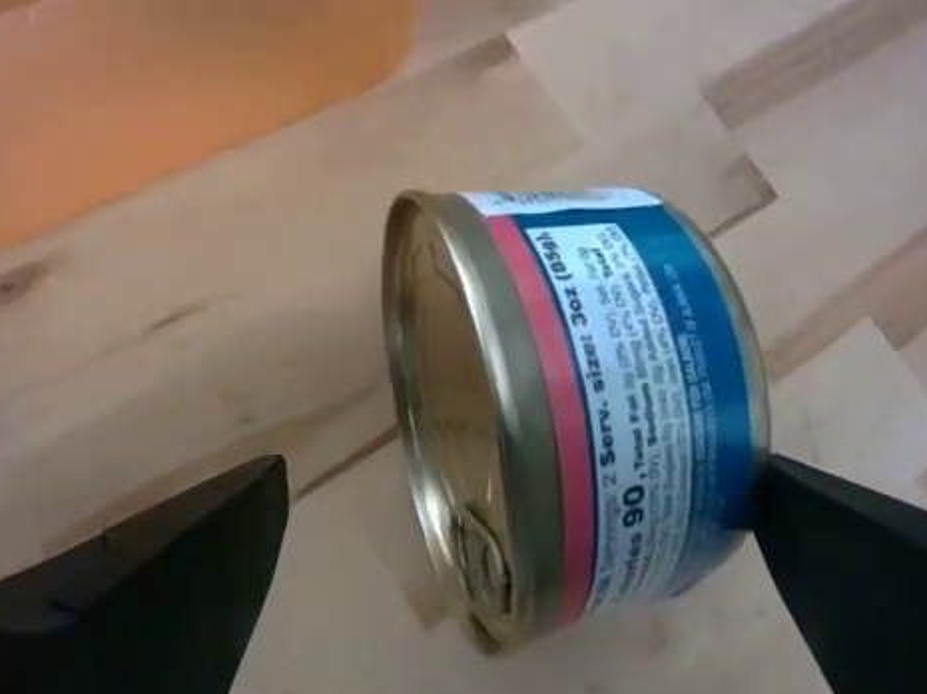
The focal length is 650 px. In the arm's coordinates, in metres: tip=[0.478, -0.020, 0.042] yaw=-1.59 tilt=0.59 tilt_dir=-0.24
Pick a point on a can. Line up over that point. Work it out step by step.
Can: pixel (587, 399)
Where the gripper would land: (521, 477)
Error right in the image ≈ 0.003 m
Error up in the image ≈ 0.009 m
Image right, in the arm's axes = (cos(yaw), sin(yaw)) = (cos(-1.59), sin(-1.59)) = (-0.019, -1.000)
Image up, in the arm's axes = (-sin(yaw), cos(yaw)) = (1.000, -0.019)
Move = error right × image right + error up × image up = 0.003 × (-0.019, -1.000) + 0.009 × (1.000, -0.019) = (0.009, -0.003) m
New position = tip + move = (0.478, -0.020) + (0.009, -0.003) = (0.487, -0.023) m
Length of the move = √(0.009² + (-0.003)²) = 0.009 m
Lined up before moving (within 0.02 m)? 0.009 < 0.02, so yes
